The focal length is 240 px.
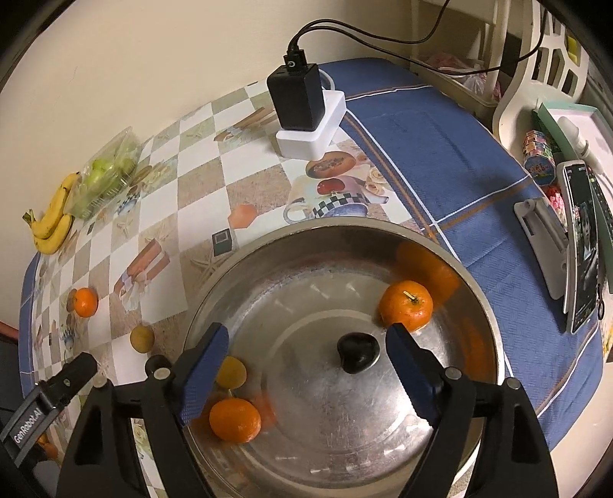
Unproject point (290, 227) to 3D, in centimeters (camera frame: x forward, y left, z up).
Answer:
(17.0, 1.1, 2.6)

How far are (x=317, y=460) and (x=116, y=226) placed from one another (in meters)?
0.379

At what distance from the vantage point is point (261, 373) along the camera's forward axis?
0.165 metres

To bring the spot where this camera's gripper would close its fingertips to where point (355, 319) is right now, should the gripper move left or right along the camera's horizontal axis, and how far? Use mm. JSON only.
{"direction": "right", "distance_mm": 36}

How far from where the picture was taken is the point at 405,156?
0.218 metres

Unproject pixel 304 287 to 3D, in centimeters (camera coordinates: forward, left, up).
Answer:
(18.2, 0.1, -1.9)

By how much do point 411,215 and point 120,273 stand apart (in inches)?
13.27

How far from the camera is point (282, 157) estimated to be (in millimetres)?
246

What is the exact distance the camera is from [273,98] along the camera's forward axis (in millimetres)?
180

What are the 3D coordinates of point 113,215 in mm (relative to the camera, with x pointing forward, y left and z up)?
(276, 307, 76)

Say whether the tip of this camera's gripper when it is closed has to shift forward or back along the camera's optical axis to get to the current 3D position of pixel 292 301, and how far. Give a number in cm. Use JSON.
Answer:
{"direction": "forward", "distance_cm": 5.1}

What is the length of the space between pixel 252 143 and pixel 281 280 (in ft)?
0.628

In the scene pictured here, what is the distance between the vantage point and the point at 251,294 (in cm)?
17.9

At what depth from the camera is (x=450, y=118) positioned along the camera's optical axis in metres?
0.234

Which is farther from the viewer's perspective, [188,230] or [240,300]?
[188,230]

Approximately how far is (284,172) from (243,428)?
0.236m

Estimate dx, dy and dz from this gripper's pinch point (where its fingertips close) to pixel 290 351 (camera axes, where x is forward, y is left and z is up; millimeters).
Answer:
(39, 12, -29)

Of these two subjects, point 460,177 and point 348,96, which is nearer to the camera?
point 460,177

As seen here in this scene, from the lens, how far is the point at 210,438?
13.1cm

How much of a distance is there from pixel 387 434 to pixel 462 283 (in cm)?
12.2

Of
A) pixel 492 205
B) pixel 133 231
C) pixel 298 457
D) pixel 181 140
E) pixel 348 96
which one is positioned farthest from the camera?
pixel 181 140

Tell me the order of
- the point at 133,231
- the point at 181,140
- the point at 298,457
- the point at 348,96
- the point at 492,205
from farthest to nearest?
1. the point at 181,140
2. the point at 348,96
3. the point at 133,231
4. the point at 492,205
5. the point at 298,457

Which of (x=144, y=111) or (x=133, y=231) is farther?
(x=144, y=111)

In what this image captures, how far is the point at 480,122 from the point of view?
22.7 cm

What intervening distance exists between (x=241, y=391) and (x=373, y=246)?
0.494 ft

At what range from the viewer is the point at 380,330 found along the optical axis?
0.163 m

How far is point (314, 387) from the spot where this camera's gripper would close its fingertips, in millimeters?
61
